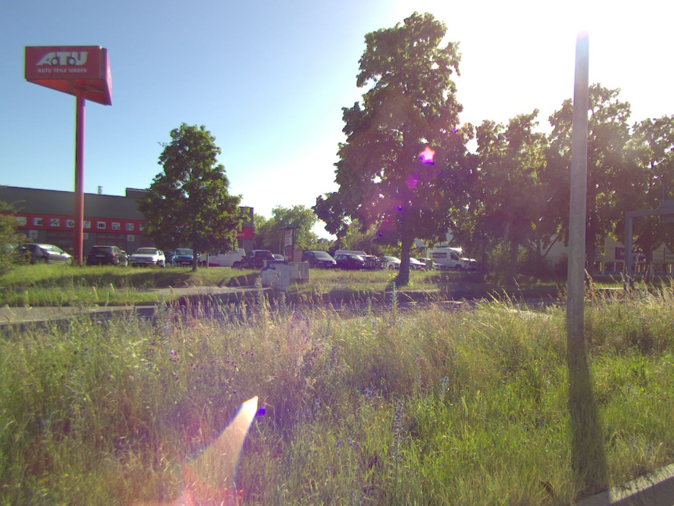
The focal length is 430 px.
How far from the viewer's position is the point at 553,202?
28823 millimetres

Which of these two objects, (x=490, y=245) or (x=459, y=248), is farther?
(x=490, y=245)

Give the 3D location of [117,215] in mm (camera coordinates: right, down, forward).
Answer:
(-24808, -4133, 50369)

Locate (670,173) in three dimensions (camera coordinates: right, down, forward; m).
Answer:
(32.48, -7.47, 40.45)

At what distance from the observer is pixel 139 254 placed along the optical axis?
1155 inches

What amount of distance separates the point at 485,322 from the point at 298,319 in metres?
2.57

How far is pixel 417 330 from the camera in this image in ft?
17.9

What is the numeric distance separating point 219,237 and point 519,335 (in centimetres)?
2440

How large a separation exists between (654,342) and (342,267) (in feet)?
92.5

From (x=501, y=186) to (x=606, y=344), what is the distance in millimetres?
24463

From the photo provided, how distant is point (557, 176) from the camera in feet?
102

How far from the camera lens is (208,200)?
25979 millimetres

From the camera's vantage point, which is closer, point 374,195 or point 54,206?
point 374,195

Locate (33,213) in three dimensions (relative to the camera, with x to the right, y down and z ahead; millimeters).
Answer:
(-31572, -3898, 46740)

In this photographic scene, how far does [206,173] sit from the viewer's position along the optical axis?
25.8 m

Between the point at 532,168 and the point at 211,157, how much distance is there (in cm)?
2081

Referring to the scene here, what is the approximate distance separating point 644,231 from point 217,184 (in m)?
40.7

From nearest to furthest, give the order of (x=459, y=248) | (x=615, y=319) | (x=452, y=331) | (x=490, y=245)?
(x=452, y=331), (x=615, y=319), (x=459, y=248), (x=490, y=245)

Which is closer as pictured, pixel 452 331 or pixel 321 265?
pixel 452 331

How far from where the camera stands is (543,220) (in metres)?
35.6

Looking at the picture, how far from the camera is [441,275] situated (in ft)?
114

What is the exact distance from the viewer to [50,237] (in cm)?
4775

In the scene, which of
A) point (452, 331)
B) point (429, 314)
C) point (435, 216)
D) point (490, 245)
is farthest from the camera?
point (490, 245)
